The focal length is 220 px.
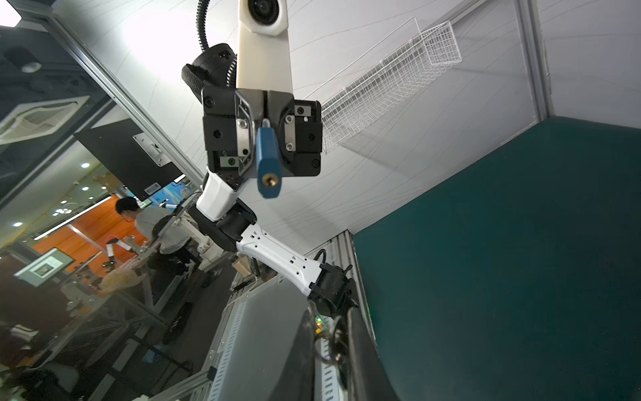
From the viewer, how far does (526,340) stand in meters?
0.35

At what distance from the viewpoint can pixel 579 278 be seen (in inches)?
14.65

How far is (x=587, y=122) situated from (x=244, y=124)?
2.845 ft

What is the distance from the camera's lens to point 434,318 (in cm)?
45.3

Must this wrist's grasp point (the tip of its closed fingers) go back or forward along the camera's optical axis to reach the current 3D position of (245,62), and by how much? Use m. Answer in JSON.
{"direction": "forward", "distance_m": 0.091}

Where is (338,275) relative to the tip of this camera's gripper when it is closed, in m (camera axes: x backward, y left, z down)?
(-0.415, -0.016, 0.124)

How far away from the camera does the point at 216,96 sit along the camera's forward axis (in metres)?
0.18

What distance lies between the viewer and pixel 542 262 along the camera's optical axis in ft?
1.38

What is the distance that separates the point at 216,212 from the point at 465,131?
746 millimetres

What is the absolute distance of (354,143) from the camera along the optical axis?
719mm

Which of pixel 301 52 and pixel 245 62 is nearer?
pixel 245 62

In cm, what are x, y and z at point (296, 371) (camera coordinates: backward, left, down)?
(-6.2, 1.0, 4.6)

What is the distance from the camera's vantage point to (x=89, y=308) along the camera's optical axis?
2256 millimetres

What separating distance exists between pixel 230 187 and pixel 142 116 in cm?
50.6

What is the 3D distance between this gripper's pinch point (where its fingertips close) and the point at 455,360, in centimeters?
41.8

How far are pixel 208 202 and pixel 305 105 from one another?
0.30m

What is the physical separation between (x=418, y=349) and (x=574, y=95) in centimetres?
74.3

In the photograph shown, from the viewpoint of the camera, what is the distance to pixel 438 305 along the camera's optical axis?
18.40 inches

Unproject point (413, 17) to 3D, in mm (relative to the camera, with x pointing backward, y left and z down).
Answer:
(-581, -208, -425)

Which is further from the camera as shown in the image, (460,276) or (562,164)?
(562,164)

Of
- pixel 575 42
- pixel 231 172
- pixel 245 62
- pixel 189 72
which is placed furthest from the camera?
pixel 575 42

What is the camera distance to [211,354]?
751 mm

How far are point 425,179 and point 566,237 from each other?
0.40 m

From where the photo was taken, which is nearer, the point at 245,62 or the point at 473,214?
the point at 245,62

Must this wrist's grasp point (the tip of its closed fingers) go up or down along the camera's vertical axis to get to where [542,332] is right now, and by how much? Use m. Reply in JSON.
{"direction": "down", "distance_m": 0.152}

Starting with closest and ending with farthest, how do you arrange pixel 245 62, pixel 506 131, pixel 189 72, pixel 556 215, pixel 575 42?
pixel 245 62 < pixel 189 72 < pixel 556 215 < pixel 575 42 < pixel 506 131

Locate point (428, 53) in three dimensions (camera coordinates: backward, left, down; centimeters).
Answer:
(-60.0, -25.5, -34.7)
